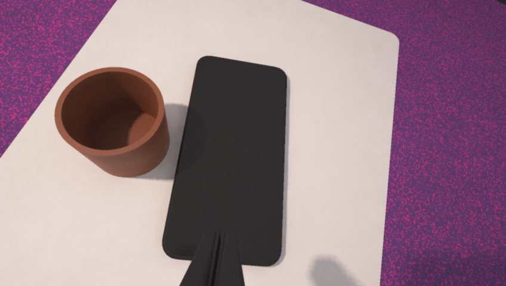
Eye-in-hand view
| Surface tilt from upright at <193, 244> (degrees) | 90 |
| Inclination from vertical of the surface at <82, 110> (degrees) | 2 |
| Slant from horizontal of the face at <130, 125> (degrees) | 0 |
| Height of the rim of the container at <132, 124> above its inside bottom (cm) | 4 |
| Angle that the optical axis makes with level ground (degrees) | 65 |
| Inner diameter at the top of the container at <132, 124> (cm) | 5 |
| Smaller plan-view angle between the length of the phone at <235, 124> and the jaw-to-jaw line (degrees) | 85 |
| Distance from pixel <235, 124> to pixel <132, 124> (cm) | 7 |
